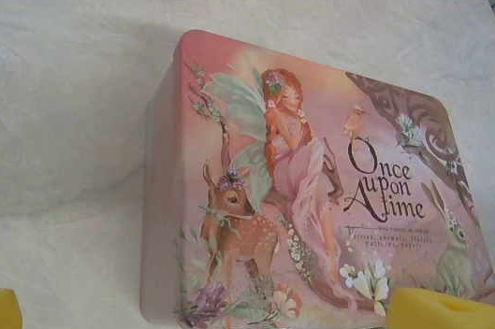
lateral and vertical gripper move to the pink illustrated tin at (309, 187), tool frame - 7 cm to the right; 4 cm down
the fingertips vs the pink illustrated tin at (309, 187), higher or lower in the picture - lower
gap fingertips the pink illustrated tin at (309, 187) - 15 cm
